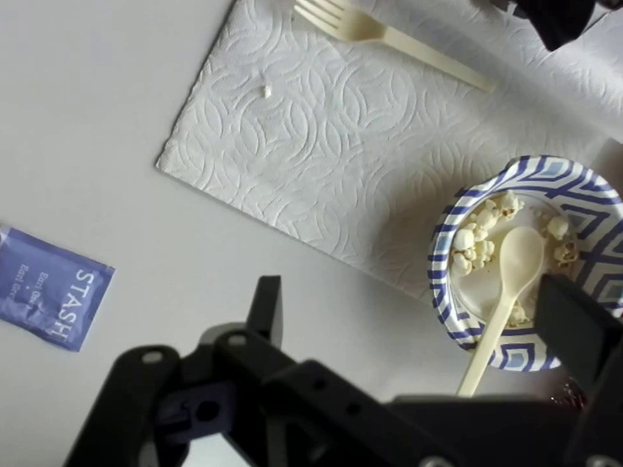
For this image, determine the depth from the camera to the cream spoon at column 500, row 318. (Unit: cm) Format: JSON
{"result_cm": 32}
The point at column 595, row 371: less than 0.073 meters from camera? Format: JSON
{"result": false}
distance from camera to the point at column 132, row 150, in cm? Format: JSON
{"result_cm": 32}
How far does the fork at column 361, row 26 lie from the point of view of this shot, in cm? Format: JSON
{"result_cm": 32}
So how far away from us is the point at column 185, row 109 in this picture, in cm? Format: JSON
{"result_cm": 32}
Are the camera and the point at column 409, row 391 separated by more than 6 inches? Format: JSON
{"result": true}
